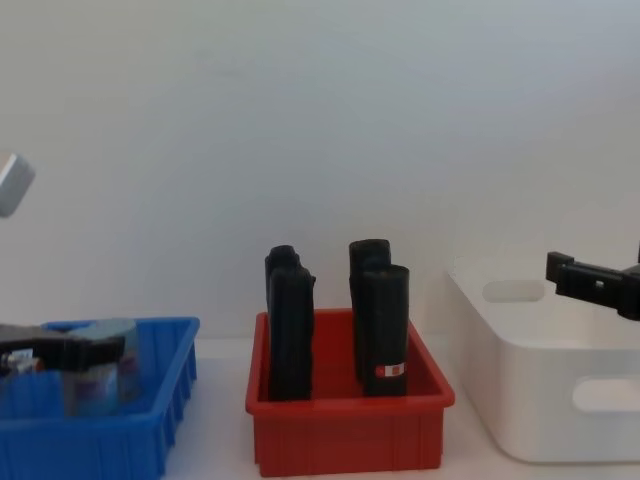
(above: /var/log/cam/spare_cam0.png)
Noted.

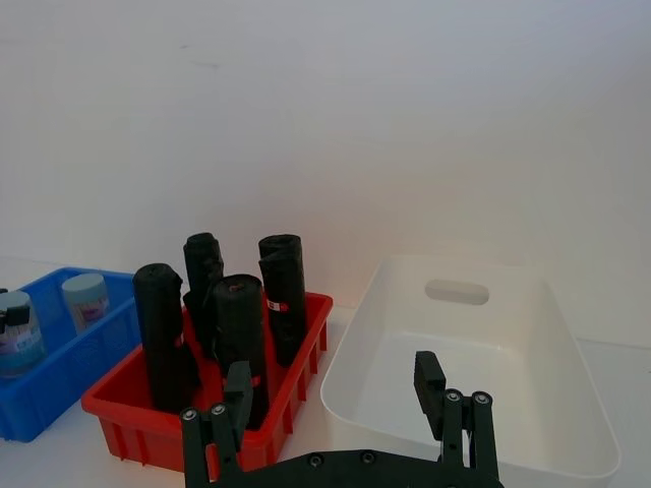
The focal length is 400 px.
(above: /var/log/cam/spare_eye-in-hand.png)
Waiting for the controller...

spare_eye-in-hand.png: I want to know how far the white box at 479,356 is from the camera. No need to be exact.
Approx. 50 centimetres
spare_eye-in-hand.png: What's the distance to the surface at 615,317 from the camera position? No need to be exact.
Approx. 52 centimetres
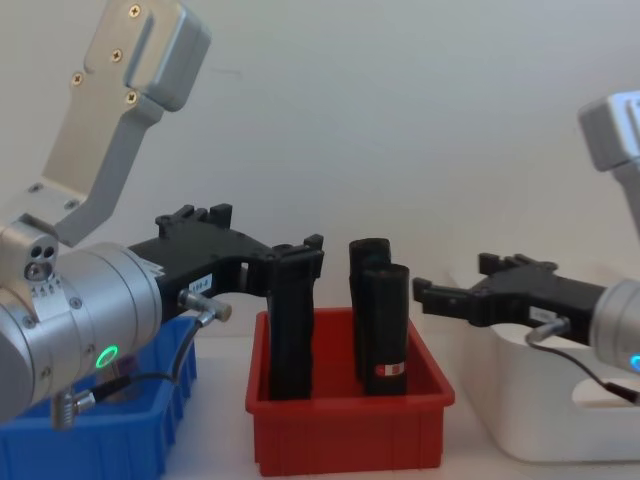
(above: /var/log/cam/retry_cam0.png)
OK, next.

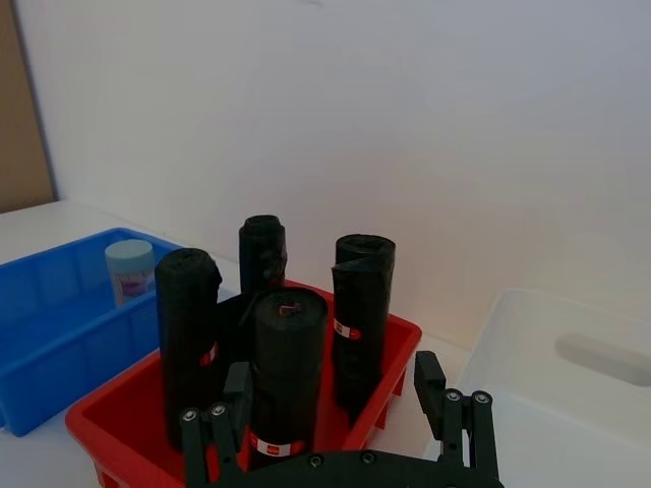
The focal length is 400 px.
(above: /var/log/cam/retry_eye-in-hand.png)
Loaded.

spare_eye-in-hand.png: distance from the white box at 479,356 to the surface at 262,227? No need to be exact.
Approx. 35 centimetres
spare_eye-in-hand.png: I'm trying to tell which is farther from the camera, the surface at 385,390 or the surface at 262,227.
The surface at 262,227
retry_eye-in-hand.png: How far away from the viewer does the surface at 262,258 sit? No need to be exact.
Approx. 34 centimetres
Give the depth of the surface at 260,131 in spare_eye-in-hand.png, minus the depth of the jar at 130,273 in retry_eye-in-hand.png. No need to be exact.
12 centimetres
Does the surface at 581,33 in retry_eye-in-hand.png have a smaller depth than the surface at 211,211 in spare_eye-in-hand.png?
Yep
